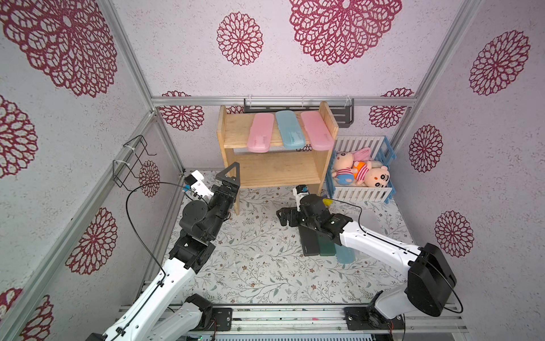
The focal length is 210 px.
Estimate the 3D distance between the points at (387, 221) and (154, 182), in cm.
113.8
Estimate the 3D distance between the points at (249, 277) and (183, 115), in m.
0.80
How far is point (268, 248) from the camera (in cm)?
93.2
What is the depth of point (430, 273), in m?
0.43
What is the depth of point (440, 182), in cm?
85.6
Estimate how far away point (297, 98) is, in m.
0.94
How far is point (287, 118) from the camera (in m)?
0.79
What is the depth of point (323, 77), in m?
0.90
